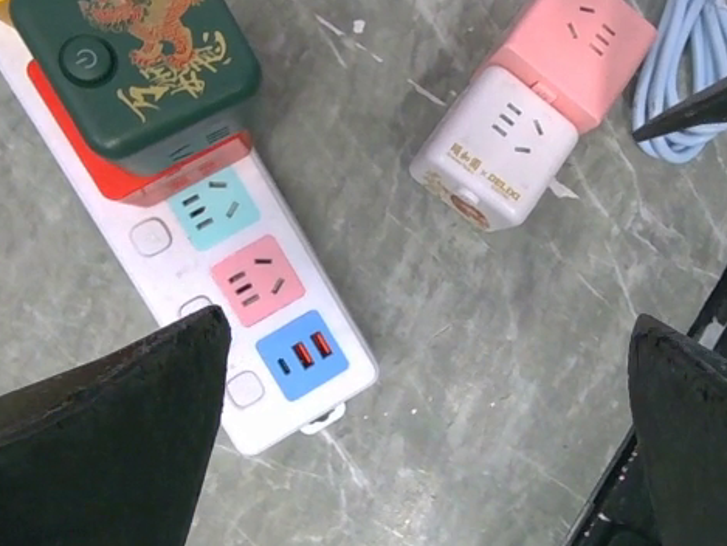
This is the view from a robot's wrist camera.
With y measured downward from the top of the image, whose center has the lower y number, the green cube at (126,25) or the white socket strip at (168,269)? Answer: the green cube
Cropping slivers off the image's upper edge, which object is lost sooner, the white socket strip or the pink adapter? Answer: the pink adapter
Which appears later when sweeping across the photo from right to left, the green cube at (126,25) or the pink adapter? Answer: the green cube
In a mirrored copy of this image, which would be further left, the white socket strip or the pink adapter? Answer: the pink adapter
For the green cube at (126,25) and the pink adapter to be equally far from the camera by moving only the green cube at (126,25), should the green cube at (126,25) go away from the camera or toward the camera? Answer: away from the camera
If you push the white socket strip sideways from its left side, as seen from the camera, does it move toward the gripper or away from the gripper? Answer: toward the gripper
